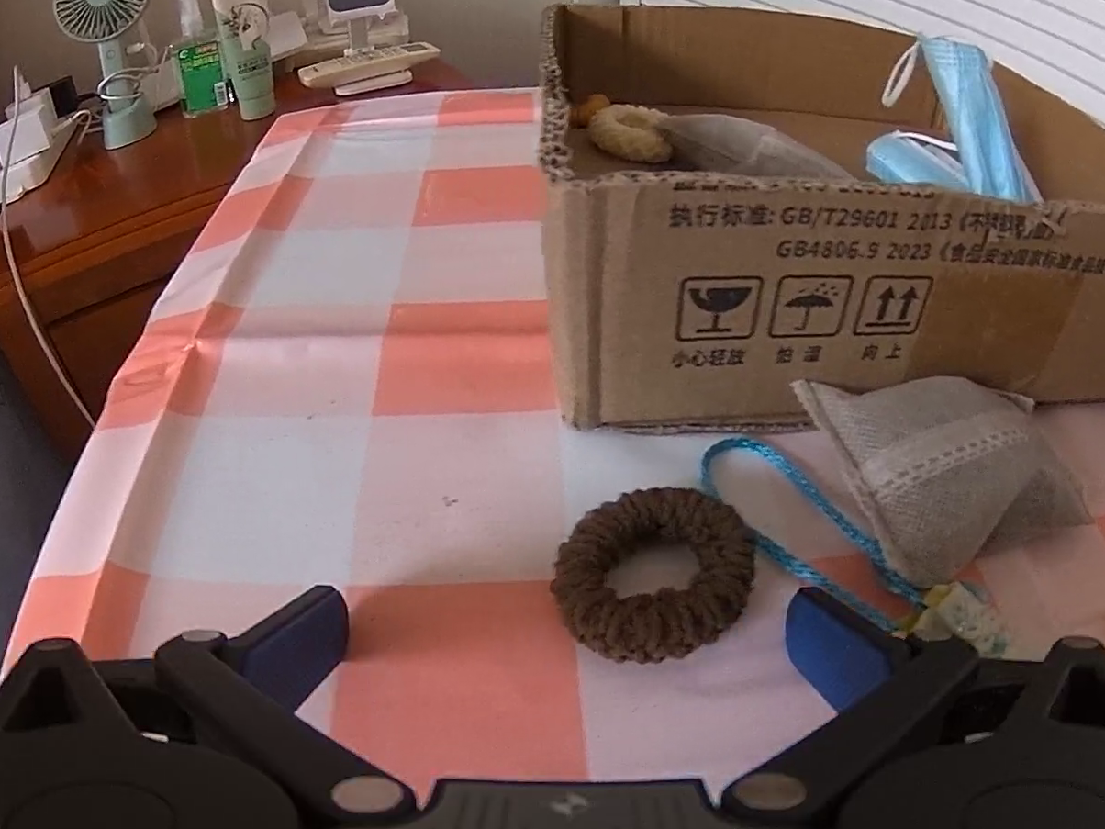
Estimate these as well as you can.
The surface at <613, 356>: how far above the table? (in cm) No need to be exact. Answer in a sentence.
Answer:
Its height is 3 centimetres.
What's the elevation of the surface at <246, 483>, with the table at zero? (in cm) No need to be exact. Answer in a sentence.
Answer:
It's 0 centimetres up.
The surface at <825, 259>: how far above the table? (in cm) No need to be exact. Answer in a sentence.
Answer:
It's 6 centimetres up.
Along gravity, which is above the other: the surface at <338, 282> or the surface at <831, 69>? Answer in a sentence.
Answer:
It's the surface at <831, 69>.
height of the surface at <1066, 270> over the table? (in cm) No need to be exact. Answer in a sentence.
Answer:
It's 6 centimetres up.
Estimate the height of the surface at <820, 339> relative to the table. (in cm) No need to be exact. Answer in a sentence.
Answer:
It's 3 centimetres up.
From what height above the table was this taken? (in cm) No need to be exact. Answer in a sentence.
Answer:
The camera is at 14 centimetres.
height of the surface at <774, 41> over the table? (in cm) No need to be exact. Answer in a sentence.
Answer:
Its height is 5 centimetres.
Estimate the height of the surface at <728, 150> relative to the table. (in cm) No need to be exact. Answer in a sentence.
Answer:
It's 4 centimetres up.
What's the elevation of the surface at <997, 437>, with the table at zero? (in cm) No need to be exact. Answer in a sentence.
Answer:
Its height is 3 centimetres.
